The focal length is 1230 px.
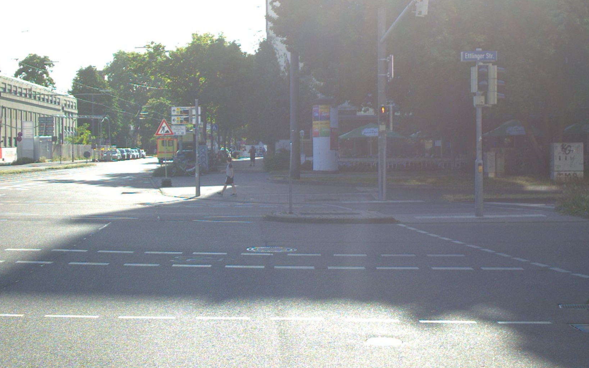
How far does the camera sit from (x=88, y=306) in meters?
12.3

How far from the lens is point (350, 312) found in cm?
1203

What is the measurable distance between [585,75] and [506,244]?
89.4 feet

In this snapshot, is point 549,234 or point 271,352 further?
point 549,234

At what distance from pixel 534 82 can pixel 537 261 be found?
26.3 metres

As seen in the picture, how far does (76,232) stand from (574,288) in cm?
1005

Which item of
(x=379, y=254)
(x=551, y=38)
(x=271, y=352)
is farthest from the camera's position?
(x=551, y=38)

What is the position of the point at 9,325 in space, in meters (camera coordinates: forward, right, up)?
(10.82, -2.51, -1.24)

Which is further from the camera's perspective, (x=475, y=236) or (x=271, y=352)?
(x=475, y=236)

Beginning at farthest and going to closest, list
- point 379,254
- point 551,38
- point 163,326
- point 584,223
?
point 551,38
point 584,223
point 379,254
point 163,326

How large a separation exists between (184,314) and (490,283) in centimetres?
468

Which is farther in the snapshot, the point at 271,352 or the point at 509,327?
the point at 509,327

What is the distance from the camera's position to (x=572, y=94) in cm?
4624

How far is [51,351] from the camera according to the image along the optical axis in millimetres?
9403

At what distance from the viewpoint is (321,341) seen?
10.2 metres

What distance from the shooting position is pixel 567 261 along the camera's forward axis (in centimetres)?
1761

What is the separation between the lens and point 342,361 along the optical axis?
9222 millimetres

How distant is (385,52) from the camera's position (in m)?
45.1

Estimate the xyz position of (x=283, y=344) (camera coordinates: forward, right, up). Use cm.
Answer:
(1020, -10, -132)

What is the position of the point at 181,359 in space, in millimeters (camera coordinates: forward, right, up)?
(9348, -860, -1324)

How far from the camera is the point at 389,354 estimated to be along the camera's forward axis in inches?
384

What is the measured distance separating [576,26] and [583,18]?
1.62 m

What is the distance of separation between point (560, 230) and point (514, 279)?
755cm
